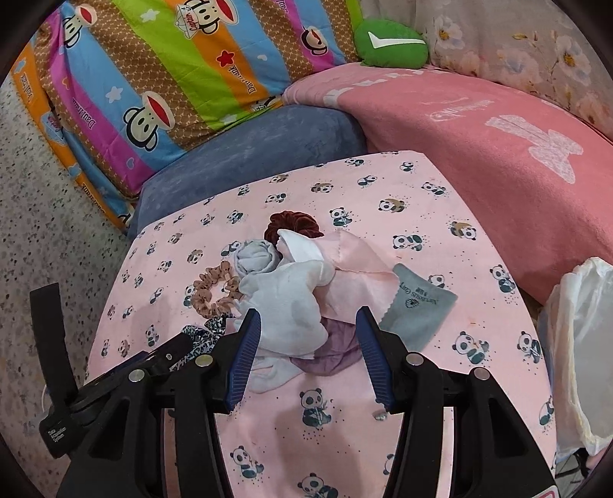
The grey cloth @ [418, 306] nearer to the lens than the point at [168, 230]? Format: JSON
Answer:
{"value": true}
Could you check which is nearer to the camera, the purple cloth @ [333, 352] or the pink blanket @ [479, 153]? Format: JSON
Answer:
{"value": "purple cloth"}
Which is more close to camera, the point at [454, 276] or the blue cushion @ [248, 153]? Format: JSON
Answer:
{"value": "point at [454, 276]"}
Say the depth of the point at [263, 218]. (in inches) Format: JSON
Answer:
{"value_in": 13.5}
